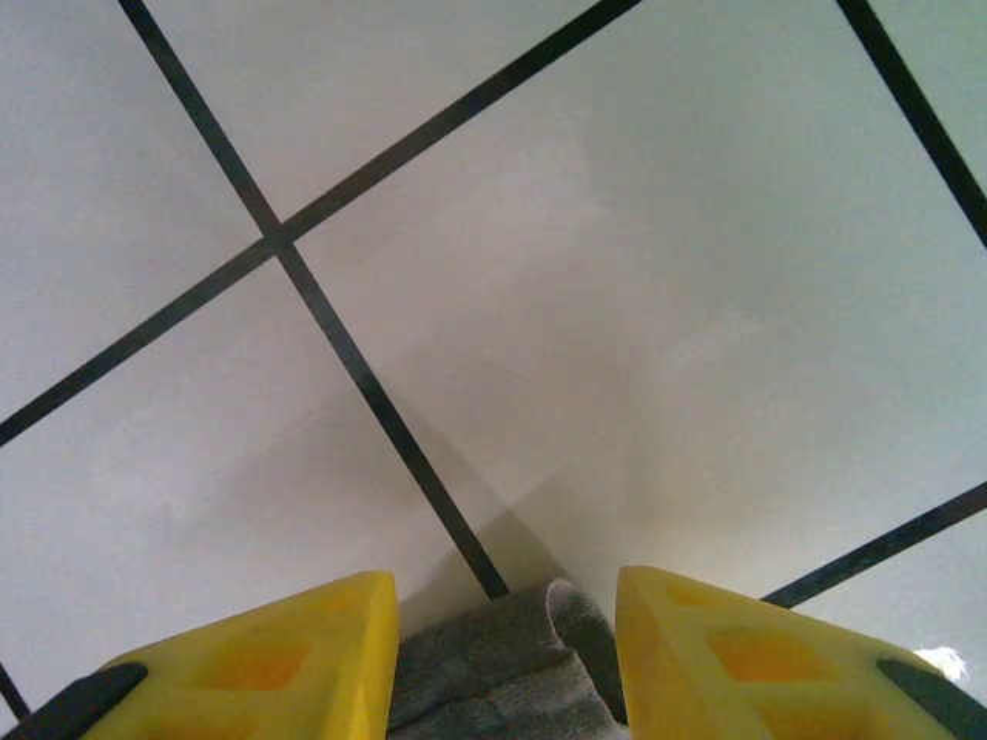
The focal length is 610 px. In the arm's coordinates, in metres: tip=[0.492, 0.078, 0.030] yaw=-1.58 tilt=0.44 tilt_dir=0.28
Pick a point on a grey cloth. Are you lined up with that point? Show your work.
Grey cloth: pixel (522, 666)
Going straight down, the gripper lands at: (518, 563)
Gap right in the image ≈ 0.002 m
Gap up in the image ≈ -0.014 m
Image right, in the arm's axes = (cos(yaw), sin(yaw)) = (cos(-1.58), sin(-1.58)) = (-0.009, -1.000)
Image up, in the arm's axes = (-sin(yaw), cos(yaw)) = (1.000, -0.009)
Move = gap right × image right + gap up × image up = 0.002 × (-0.009, -1.000) + (-0.014) × (1.000, -0.009) = (-0.014, -0.002) m
Target = tip + move = (0.492, 0.078) + (-0.014, -0.002) = (0.478, 0.076) m
Length of the move = √((-0.014)² + (-0.002)²) = 0.014 m
Lined up (within 0.02 m)? 0.014 < 0.02, so yes
